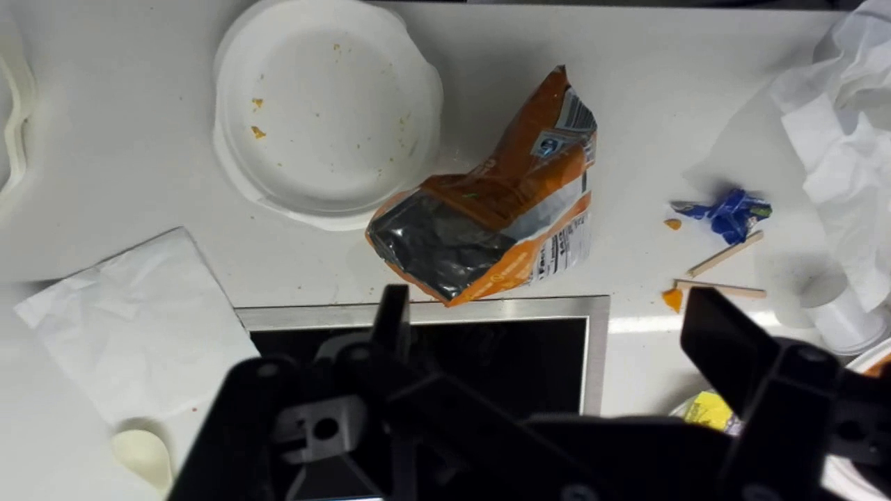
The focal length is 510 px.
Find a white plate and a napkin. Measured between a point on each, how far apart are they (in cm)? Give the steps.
White plate: at (327, 105), depth ≈ 33.3 cm
Napkin: at (143, 333), depth ≈ 36.2 cm
Gap in the image plane ≈ 20.6 cm
Depth gap = 36.2 − 33.3 = 2.9 cm
Straight-line distance = √(gap in the image plane² + depth gap²) = √(20.6² + 2.9²) = 20.8 cm
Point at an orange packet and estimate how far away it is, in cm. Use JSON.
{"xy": [516, 195], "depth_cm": 23.9}
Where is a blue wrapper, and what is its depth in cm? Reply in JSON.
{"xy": [734, 214], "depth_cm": 37.8}
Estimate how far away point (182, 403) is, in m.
0.380
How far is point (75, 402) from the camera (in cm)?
37.2
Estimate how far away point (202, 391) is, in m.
0.379
